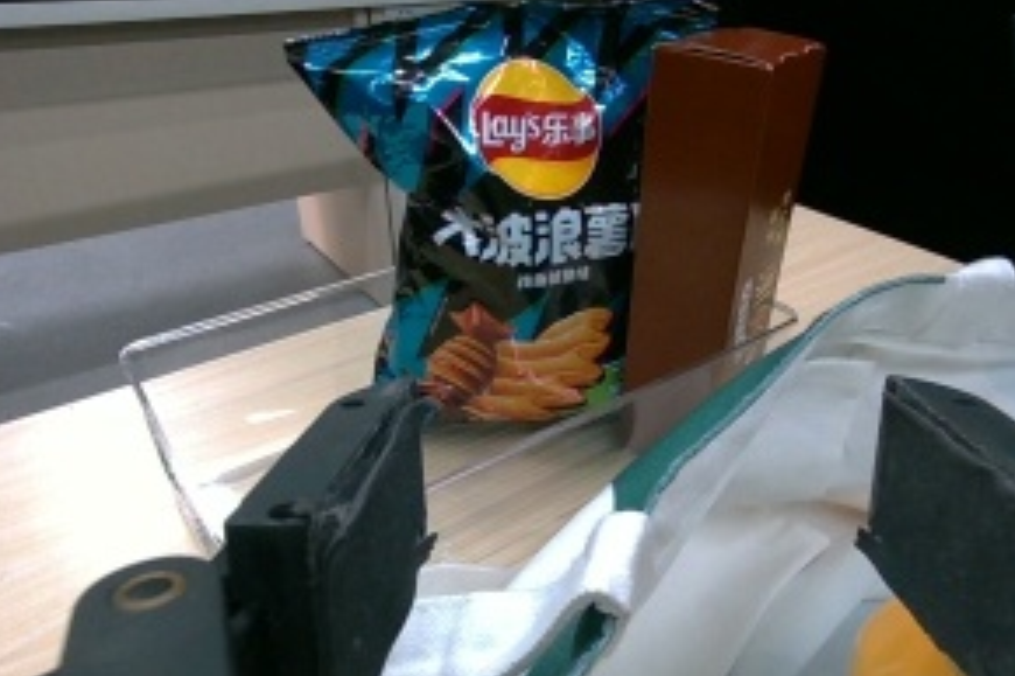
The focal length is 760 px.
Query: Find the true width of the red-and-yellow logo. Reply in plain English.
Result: Width-wise, the red-and-yellow logo comes in at 5.5 centimeters.
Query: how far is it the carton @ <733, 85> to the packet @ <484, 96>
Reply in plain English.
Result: A string stretched from the carton @ <733, 85> to the packet @ <484, 96> would measure 9.6 centimeters.
